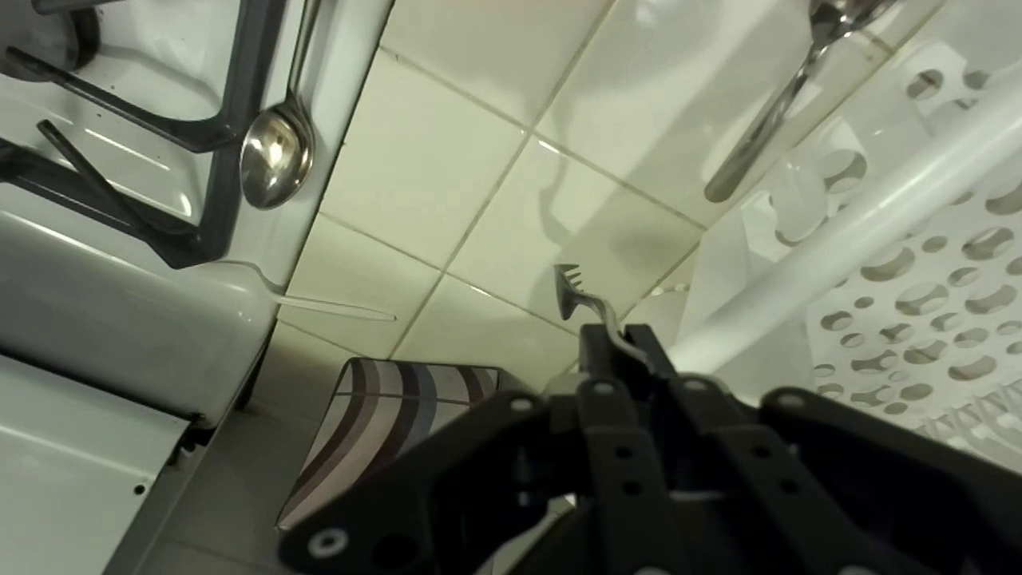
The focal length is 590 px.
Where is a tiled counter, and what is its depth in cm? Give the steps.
Pixel: (423, 159)
Opposite edges: (360, 100), (705, 228)
Apparent size = sqrt((705 - 360)^2 + (228 - 100)^2) = 368 px
Physical size: about 19.1 cm
Depth = focal length * physical size / apparent size = 590 * 19.1 / 368 = 30.6 cm
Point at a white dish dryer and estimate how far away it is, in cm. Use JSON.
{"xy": [845, 231], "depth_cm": 17.4}
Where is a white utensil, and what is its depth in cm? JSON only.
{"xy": [339, 309], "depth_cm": 39.1}
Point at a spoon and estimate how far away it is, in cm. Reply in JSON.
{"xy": [275, 155], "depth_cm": 30.8}
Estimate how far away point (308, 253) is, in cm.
36.8
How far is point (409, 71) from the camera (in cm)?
27.6
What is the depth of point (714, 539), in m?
0.086
